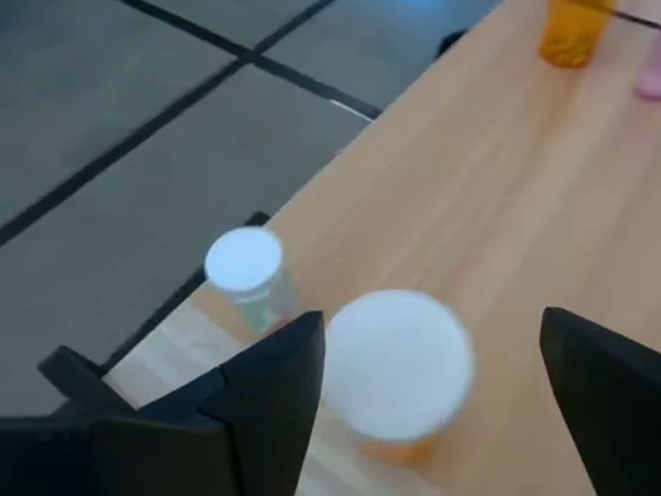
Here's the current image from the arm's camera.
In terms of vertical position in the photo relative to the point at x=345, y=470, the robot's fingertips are further up.
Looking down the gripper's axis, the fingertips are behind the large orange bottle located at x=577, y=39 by 22.9 cm.
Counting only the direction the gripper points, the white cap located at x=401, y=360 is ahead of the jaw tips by 1.2 cm.
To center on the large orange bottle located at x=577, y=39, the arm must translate right.
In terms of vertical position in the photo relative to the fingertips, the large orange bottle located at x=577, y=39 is further up.
